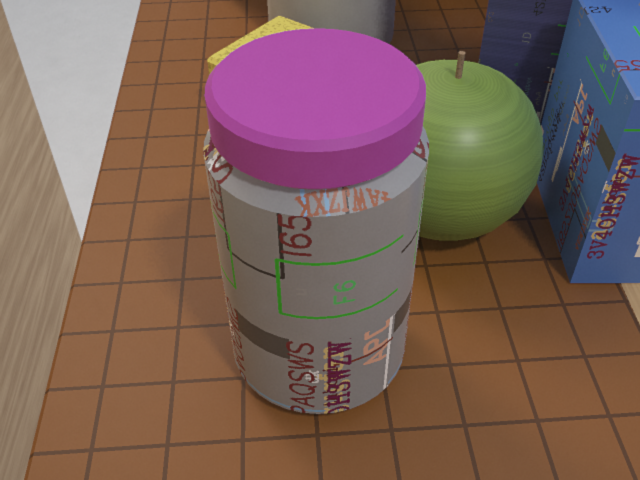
> The jar at column 317, row 211 is how far from the camera in inches?
6.9
> The point at column 558, row 168 is how far from the camera in inches?
11.8
> Could you check if the point at column 132, row 458 is closer to the camera than 4 inches?
no
> Please estimate how far the point at column 370, row 172 lies from the jar at column 317, row 211. Answer in inches.
0.6
> I'm wondering how far the point at column 516, row 327 is from the point at column 554, row 232. Answer in inches.
2.2
> Looking at this photo, what's the depth of the point at column 611, row 190 in inches?
9.9
> The point at column 132, row 458 and the point at column 611, row 190: distance in inches?
7.4
